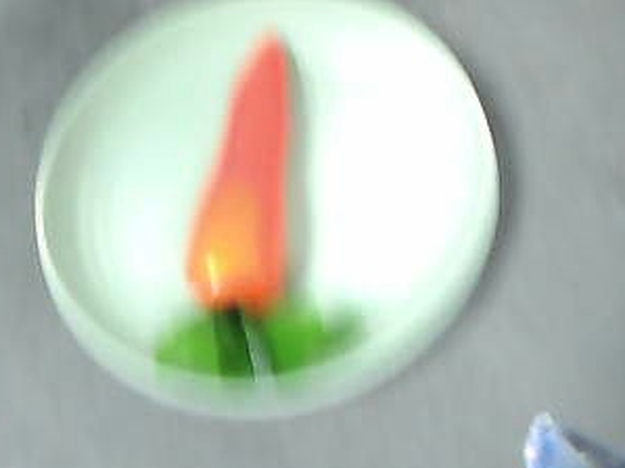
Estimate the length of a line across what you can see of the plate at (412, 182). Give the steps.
Real size ≈ 19.8 cm
Opposite edges: (38, 244), (495, 152)
Size in the image = √((495 − 38)² + (244 − 152)²) = 466 px
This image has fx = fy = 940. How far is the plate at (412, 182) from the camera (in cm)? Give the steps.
Distance = focal length × real size ÷ size in the image = 940 × 19.8 ÷ 466 = 39.9 cm
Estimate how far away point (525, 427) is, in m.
0.37
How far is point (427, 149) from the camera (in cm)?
41.1
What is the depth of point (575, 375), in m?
0.37
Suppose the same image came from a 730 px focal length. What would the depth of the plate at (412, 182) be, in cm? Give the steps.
Distance = focal length × real size ÷ size in the image = 730 × 19.8 ÷ 466 = 31.0 cm
